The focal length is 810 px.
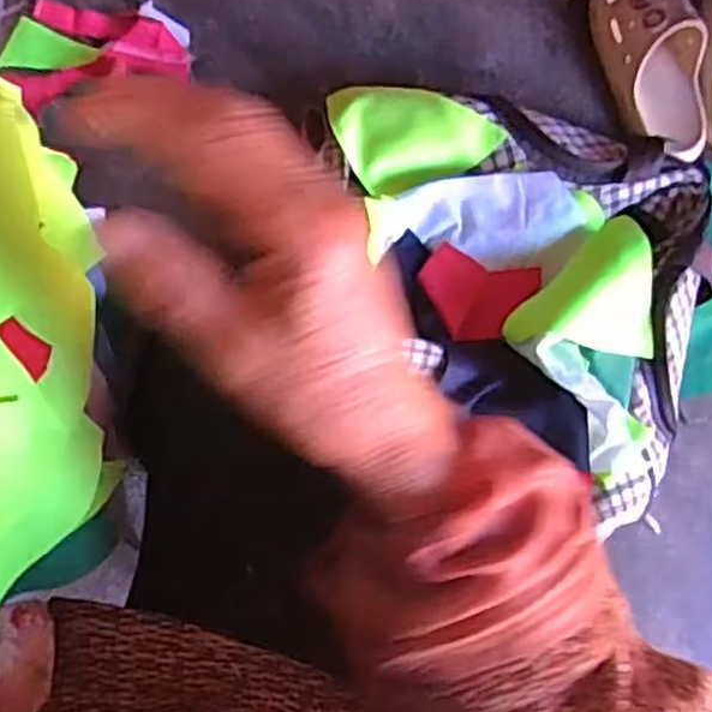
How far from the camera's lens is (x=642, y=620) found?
815 millimetres

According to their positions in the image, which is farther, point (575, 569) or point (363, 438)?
point (575, 569)

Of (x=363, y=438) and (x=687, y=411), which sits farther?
(x=687, y=411)

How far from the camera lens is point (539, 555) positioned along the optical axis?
0.905 ft

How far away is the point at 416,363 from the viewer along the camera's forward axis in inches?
28.44

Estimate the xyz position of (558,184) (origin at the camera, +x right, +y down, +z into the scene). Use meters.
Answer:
(0.191, -0.160, 0.770)

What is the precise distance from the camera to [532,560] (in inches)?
10.77

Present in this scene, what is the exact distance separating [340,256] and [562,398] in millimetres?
546

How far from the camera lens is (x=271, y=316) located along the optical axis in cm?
23.6

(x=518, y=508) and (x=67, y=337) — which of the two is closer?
(x=518, y=508)

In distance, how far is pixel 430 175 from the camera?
78.7 centimetres

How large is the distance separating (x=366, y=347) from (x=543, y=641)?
0.401ft

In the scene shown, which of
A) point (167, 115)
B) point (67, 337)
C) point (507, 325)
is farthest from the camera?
point (507, 325)

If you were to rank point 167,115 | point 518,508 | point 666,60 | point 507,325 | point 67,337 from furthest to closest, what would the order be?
1. point 666,60
2. point 507,325
3. point 67,337
4. point 518,508
5. point 167,115

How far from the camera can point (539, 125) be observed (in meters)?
0.79

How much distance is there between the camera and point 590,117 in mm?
888

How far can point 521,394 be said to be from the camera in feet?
2.62

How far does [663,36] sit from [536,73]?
129mm

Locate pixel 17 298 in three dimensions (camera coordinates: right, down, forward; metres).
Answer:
(-0.122, -0.020, 0.292)

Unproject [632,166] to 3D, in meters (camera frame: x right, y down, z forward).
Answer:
(0.263, -0.179, 0.781)

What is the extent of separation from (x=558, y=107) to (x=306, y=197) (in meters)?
0.72

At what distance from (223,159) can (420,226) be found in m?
0.56

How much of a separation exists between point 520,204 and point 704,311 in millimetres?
241
